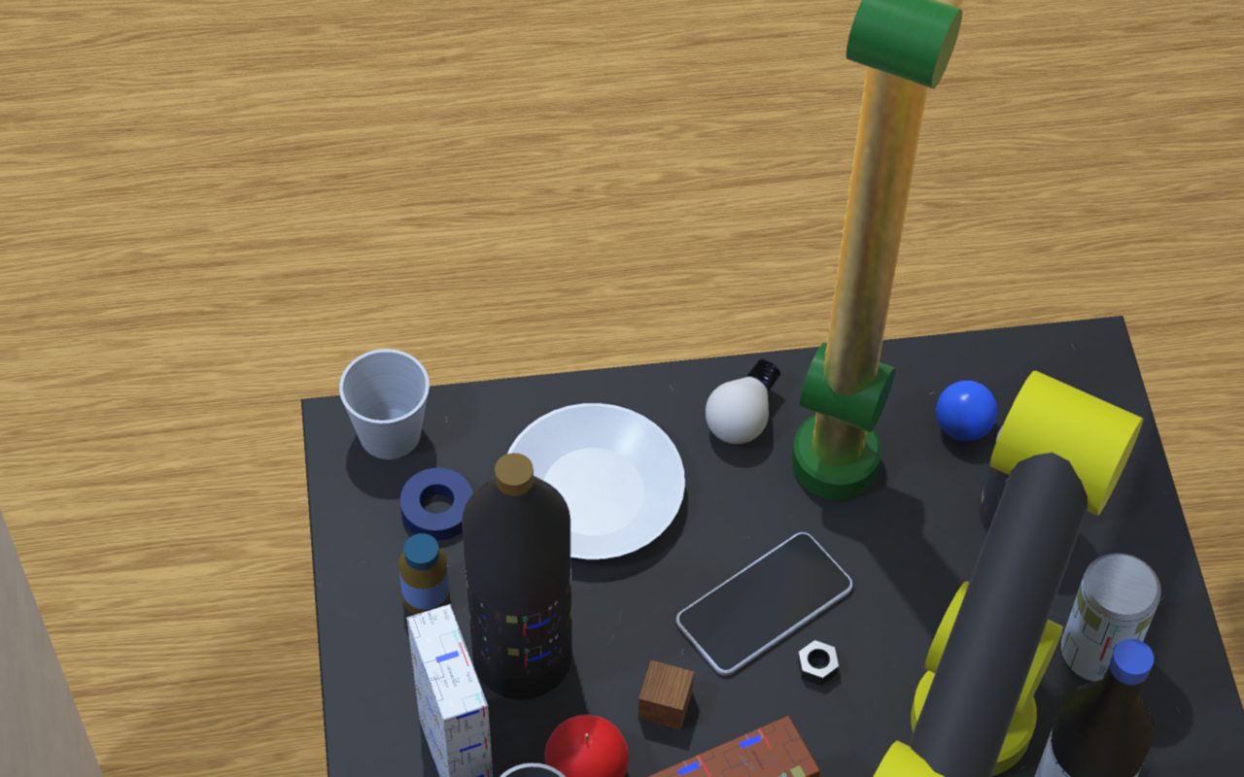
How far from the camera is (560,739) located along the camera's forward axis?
203.4 centimetres

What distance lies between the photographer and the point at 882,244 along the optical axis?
6.369 feet

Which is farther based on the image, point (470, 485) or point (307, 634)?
point (307, 634)

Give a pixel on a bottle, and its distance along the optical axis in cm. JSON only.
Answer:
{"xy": [424, 575], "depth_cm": 211.1}

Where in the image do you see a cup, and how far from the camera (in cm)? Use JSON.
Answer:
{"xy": [386, 401], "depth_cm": 227.8}

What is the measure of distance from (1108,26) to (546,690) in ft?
6.175

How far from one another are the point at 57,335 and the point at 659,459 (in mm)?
1316

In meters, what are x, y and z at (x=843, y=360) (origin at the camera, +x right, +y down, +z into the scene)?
(0.190, -0.024, 2.082)

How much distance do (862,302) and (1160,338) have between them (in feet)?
4.602

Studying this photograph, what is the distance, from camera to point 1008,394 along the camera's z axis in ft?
7.574

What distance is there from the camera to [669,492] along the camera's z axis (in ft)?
7.288

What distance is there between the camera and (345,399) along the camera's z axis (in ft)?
7.224

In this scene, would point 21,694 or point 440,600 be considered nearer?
point 440,600

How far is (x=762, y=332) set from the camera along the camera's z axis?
329.9cm

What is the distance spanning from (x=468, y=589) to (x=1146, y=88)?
188.4cm

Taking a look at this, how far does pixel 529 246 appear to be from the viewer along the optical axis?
3.376 meters

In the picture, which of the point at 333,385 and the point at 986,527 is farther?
the point at 333,385

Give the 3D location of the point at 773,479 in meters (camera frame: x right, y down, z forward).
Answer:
(0.141, 0.085, 2.252)

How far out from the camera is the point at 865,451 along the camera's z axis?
7.313 ft
